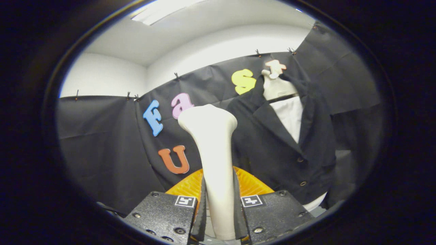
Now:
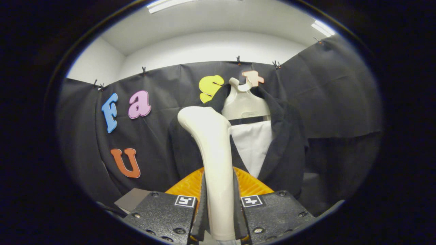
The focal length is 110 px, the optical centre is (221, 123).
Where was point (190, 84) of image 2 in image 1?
[223, 80]
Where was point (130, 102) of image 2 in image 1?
[173, 105]
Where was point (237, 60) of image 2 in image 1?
[257, 52]
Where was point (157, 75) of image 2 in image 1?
[192, 77]
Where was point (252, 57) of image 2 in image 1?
[269, 47]
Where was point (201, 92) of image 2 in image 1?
[235, 85]
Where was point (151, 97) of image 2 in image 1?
[192, 97]
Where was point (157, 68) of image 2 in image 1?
[189, 71]
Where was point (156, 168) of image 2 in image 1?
hidden
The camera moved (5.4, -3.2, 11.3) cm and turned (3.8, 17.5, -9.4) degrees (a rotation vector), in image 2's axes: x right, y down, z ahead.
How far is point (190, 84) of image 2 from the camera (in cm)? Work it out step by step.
Same point in image 1: (223, 80)
Lens distortion: too large to triangulate
Estimated depth ≈ 69.5 cm
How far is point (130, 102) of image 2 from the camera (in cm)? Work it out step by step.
Same point in image 1: (173, 105)
Lens distortion: too large to triangulate
Estimated depth ≈ 59.5 cm
